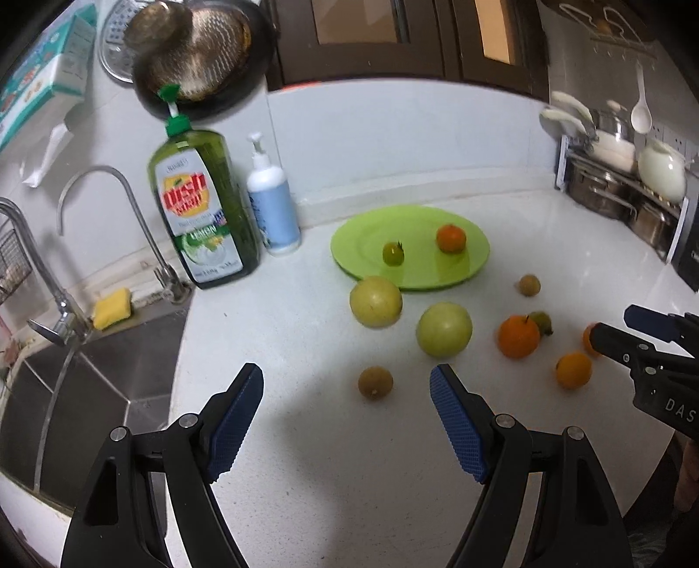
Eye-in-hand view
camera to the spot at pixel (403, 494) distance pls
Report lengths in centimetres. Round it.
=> 14 cm from the camera.
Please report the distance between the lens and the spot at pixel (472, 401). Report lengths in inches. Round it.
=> Roughly 3 in from the viewpoint.
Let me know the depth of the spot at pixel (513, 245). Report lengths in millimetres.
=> I'd say 352 mm.
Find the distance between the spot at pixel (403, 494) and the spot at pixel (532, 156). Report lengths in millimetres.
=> roughly 749 mm
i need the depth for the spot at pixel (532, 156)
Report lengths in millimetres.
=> The spot at pixel (532, 156) sits about 495 mm away.
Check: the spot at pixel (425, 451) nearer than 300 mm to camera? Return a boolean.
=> true
